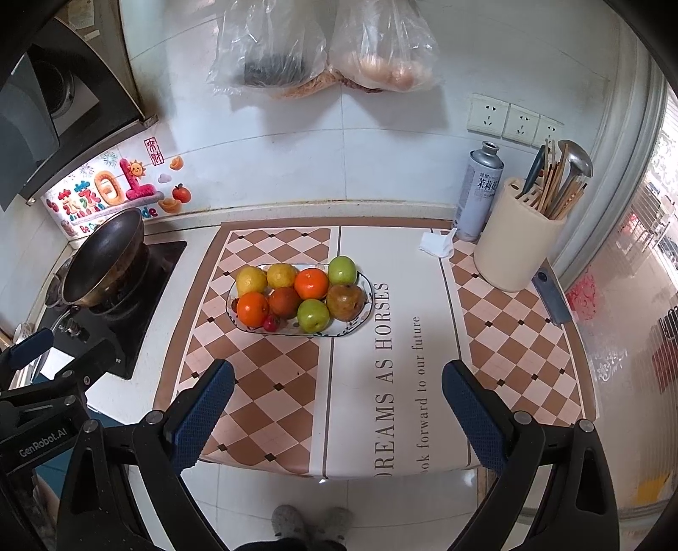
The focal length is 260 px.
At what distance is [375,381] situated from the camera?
40.2 centimetres

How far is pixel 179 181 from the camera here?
560 mm

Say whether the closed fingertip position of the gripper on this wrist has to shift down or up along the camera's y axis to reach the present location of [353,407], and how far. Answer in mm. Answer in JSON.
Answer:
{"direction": "down", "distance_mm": 151}

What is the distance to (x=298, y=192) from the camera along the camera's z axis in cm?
60.6

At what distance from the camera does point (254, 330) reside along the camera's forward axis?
18.12 inches

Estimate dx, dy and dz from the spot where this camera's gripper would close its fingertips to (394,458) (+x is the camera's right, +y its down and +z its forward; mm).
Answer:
(84, 218, 194)

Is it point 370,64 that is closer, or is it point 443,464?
point 370,64

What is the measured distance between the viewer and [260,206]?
631 mm

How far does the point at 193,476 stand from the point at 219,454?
3.198 ft

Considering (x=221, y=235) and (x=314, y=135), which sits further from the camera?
(x=221, y=235)

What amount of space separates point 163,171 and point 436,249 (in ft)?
2.345

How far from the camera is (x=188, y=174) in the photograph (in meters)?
0.546

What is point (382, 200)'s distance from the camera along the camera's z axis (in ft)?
2.016

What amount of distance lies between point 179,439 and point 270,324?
37.3 cm

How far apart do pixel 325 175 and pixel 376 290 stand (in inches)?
11.39

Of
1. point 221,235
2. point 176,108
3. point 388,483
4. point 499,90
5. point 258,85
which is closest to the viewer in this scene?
point 258,85

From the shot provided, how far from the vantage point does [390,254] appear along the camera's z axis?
56.5 centimetres

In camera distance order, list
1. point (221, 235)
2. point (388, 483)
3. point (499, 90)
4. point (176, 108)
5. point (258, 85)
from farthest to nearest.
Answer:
point (388, 483) > point (221, 235) > point (176, 108) > point (499, 90) > point (258, 85)

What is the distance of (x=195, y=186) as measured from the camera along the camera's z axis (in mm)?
577

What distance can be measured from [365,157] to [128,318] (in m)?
0.679

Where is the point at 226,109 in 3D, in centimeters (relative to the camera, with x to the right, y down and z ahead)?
(-23.1, -37.4, 41.7)

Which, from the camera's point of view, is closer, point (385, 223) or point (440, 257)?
point (440, 257)

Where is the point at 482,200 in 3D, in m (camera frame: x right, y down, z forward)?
(0.315, -0.190, 0.483)

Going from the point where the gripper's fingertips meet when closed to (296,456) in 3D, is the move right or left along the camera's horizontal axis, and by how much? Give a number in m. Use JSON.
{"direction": "left", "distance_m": 0.062}

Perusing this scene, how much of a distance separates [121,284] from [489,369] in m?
0.771

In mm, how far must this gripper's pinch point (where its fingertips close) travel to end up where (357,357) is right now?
313

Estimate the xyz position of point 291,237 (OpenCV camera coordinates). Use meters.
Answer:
(-0.110, -0.122, 0.616)
